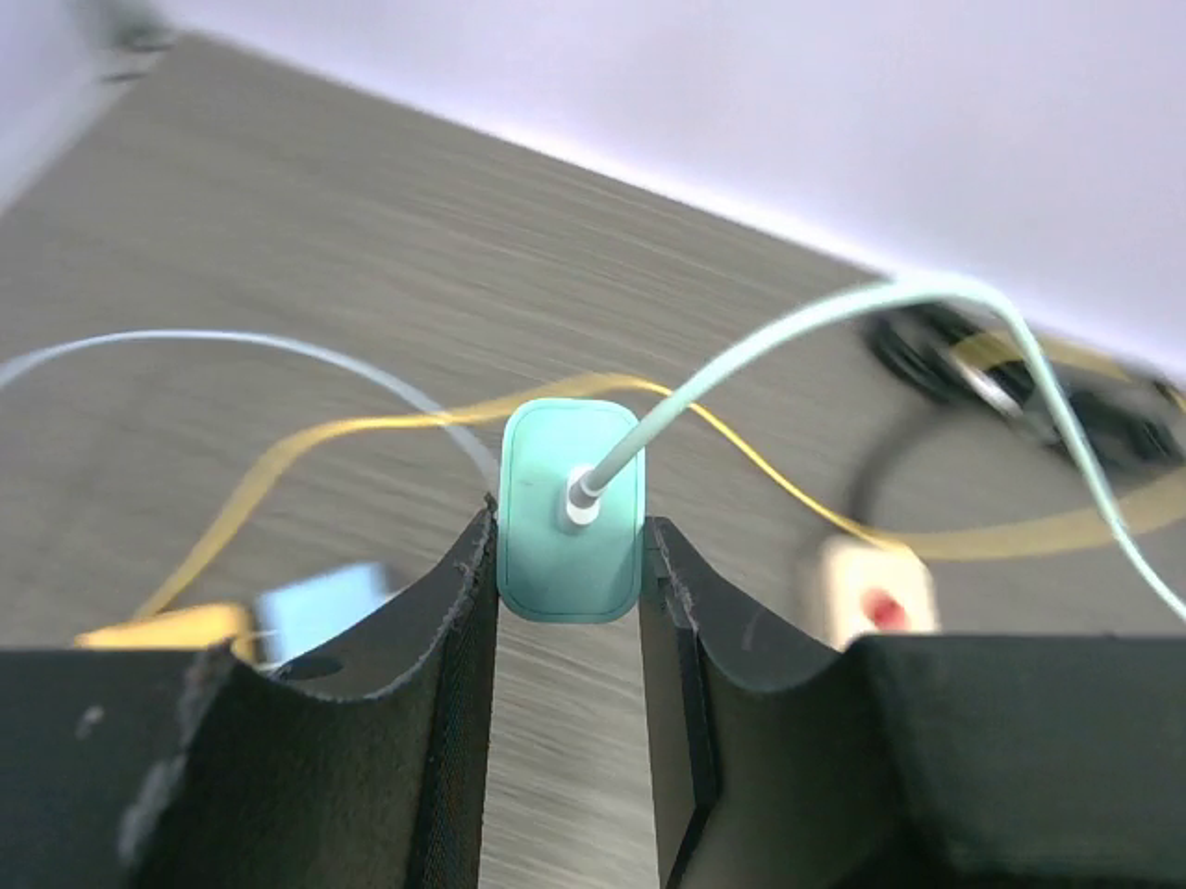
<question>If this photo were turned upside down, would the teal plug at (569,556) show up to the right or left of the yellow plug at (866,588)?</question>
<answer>right</answer>
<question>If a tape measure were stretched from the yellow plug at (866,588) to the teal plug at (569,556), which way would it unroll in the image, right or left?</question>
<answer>left</answer>
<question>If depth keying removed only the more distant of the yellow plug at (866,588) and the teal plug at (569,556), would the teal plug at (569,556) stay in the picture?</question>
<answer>yes</answer>
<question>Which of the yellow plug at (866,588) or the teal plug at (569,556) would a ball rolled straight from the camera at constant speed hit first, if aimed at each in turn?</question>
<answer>the teal plug</answer>
